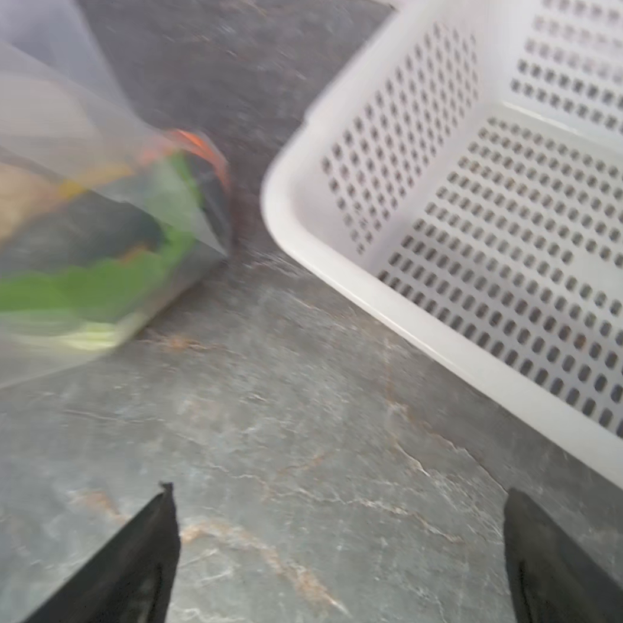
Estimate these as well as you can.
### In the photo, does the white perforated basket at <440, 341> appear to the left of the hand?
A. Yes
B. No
B

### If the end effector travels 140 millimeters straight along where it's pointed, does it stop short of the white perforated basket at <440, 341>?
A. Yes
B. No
B

